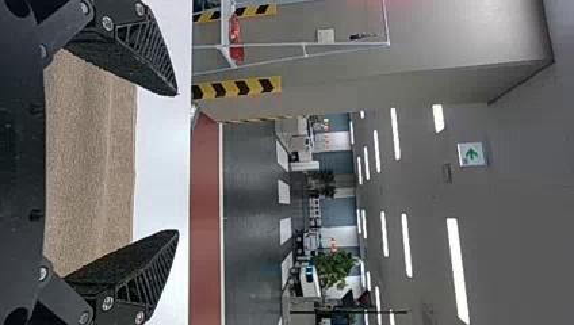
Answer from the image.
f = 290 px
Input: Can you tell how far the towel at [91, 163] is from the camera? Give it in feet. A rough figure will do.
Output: 1 foot
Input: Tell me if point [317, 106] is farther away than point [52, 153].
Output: yes
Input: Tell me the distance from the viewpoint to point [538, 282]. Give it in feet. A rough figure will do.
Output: 8 feet
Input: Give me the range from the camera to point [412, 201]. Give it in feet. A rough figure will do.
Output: 19 feet
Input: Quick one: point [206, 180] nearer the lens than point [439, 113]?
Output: yes
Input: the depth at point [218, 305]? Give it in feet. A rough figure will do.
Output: 10 feet
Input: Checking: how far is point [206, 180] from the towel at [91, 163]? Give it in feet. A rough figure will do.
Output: 9 feet
